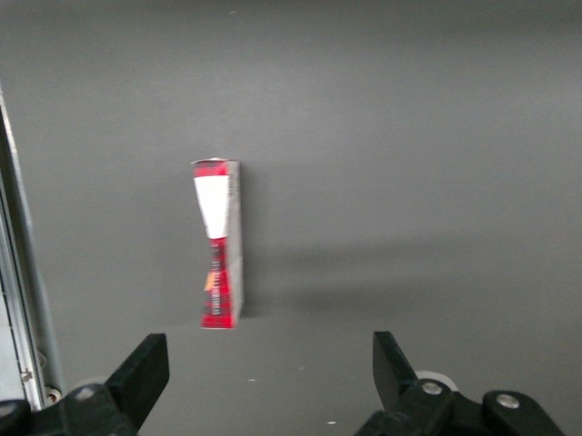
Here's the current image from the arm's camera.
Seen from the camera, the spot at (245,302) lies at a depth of 21.5 inches.
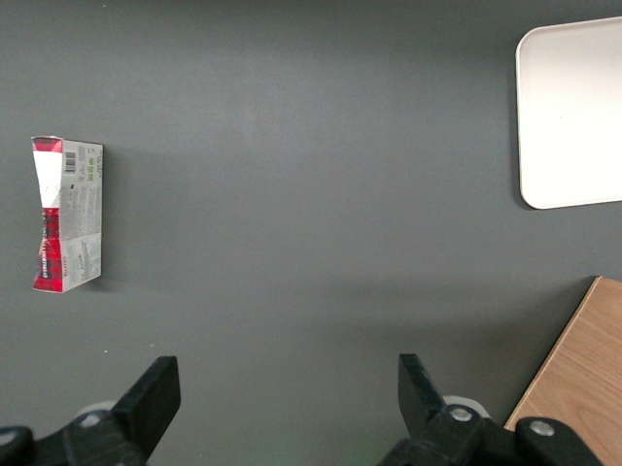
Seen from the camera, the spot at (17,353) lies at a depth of 25.4 inches.
